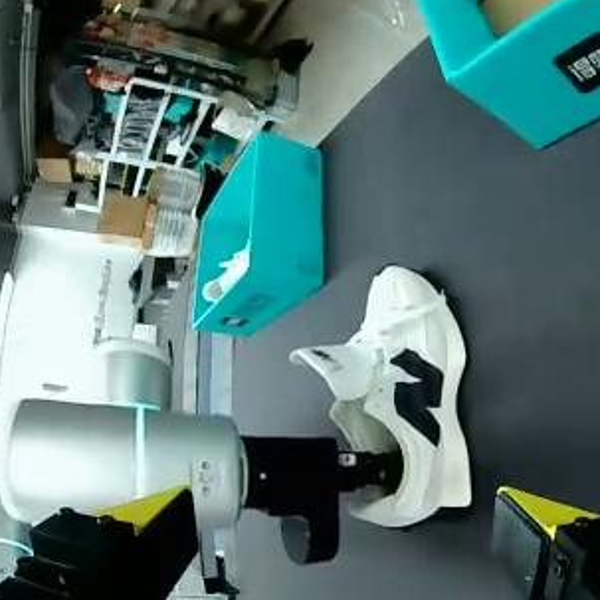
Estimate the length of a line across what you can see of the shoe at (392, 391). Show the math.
Real span ≈ 21.8 cm
Opposite edges: (364, 316), (436, 507)
Span in the image = √((436 - 364)² + (507 - 316)²) = 204 px
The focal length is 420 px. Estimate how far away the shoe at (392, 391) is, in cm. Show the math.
Depth = focal length × real span / span in the image = 420 × 21.8 / 204 = 44.9 cm
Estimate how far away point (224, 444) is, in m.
0.290
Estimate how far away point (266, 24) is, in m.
4.018
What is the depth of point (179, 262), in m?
3.551
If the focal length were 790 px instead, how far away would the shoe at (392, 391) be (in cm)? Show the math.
Depth = focal length × real span / span in the image = 790 × 21.8 / 204 = 84.4 cm
